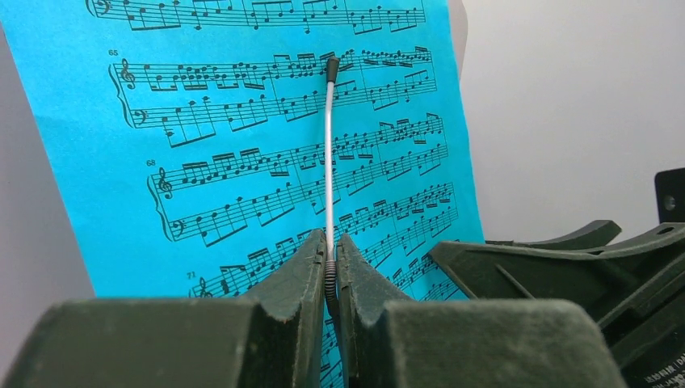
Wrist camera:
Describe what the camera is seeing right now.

A dark gripper holds a thin light-colored rod with a black tip in front of a bright blue sheet of printed music, with a black clamp-like object at the right and a plain grey-white background.

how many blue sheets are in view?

Just one

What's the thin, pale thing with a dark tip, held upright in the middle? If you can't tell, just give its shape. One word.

Rod

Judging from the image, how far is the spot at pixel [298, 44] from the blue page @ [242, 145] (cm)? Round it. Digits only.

6

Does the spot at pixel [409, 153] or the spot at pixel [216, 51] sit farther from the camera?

spot at pixel [409, 153]

